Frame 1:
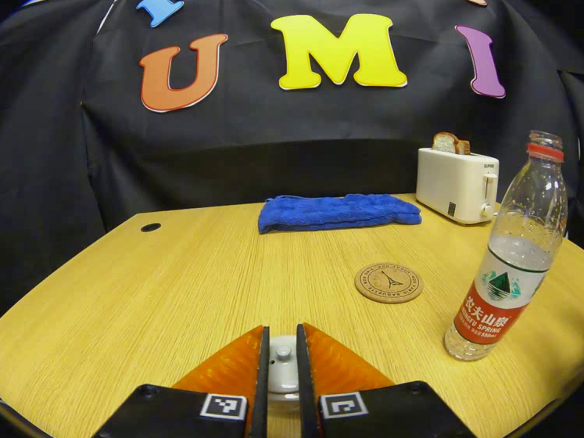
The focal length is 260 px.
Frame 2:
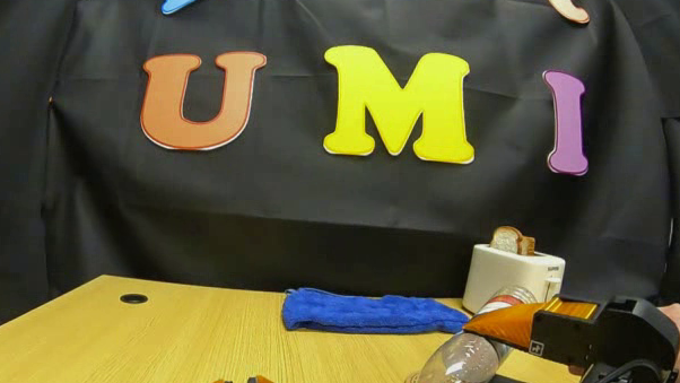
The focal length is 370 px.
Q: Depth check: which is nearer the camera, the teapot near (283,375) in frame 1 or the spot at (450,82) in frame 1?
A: the teapot near (283,375) in frame 1
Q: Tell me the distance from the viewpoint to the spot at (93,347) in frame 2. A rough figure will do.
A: 34 centimetres
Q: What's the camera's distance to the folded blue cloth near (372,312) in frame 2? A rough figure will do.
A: 62 centimetres
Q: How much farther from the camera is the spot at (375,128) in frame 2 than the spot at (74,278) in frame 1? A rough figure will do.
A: 49 centimetres
